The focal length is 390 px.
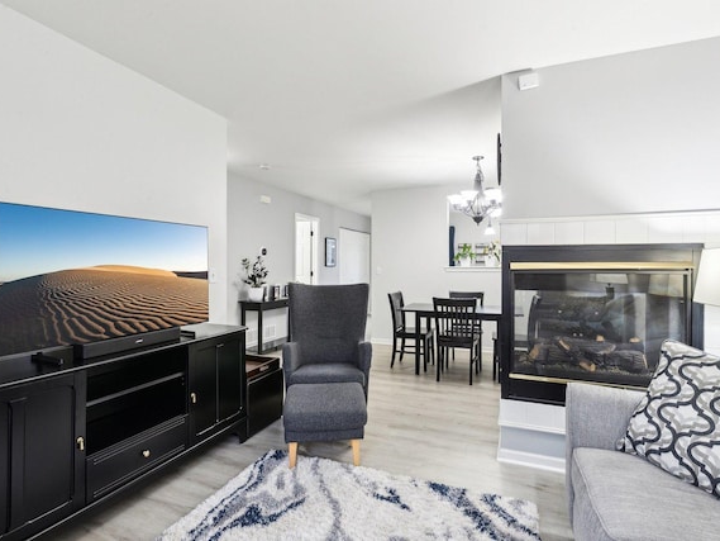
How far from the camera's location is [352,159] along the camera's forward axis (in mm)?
4549

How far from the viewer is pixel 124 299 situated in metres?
2.17

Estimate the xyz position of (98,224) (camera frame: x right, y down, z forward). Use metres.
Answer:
(-1.36, -0.24, 2.07)

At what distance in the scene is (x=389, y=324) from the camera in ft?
19.9

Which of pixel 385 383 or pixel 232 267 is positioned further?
pixel 232 267

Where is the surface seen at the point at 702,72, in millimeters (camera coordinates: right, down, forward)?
(1911, -1100, 2149)

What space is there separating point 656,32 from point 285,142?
301 centimetres

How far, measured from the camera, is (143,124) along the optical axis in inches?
103

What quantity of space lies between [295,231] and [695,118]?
5415mm

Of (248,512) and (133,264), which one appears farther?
(133,264)

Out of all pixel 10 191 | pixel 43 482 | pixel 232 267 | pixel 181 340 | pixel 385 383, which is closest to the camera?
pixel 43 482

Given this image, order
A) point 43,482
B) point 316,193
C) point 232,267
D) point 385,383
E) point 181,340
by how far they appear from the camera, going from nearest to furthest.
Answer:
point 43,482 < point 181,340 < point 385,383 < point 232,267 < point 316,193

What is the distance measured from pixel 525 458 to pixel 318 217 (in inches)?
228

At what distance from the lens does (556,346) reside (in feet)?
8.00

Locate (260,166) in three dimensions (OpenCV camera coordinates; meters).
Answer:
(-1.25, -1.30, 4.93)

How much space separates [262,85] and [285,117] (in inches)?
22.8

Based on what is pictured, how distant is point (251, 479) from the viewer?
2207 millimetres

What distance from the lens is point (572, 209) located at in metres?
2.42

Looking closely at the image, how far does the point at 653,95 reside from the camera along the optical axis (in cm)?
224

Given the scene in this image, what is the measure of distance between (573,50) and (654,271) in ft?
4.45

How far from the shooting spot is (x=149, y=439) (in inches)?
82.1

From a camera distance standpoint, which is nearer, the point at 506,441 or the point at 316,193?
the point at 506,441

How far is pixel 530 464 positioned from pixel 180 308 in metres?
2.38
